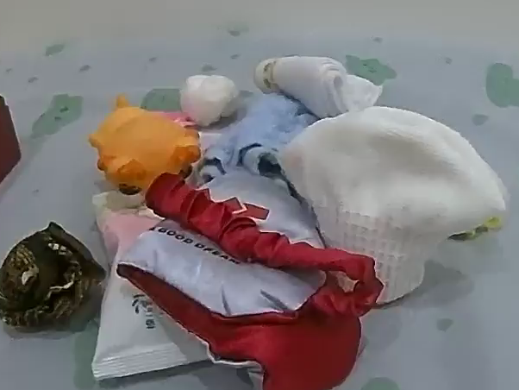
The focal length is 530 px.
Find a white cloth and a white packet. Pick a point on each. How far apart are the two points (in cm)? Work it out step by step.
White cloth: pixel (392, 182), depth ≈ 22.2 cm
White packet: pixel (138, 342), depth ≈ 21.3 cm
Offset in the image plane ≈ 12.7 cm
Depth offset = 22.2 - 21.3 = 0.9 cm
Distance = √(offset in the image plane² + depth offset²) = √(12.7² + 0.9²) = 12.7 cm
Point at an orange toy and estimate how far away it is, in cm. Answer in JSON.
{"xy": [138, 143], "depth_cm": 26.2}
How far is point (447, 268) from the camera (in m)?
0.27
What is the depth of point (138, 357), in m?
0.21
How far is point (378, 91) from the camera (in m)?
0.33
